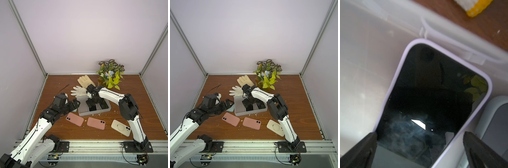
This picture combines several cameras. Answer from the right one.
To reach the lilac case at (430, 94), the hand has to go right.
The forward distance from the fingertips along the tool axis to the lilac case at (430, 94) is 1 cm.
